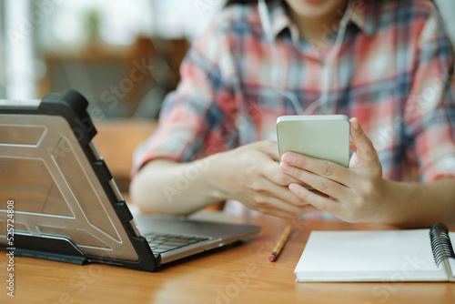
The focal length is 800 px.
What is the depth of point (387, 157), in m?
1.215
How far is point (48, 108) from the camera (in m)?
0.711
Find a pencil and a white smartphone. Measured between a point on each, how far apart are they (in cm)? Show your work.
Pencil: pixel (279, 244), depth ≈ 87.5 cm
White smartphone: pixel (316, 136), depth ≈ 78.8 cm
Difference across the image ≈ 11.9 cm
Depth difference = 87.5 - 78.8 = 8.7 cm
Total distance = √(difference across the image² + depth difference²) = √(11.9² + 8.7²) = 14.7 cm
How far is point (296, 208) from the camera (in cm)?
89.5
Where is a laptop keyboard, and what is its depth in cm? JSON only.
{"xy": [169, 241], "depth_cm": 86.9}
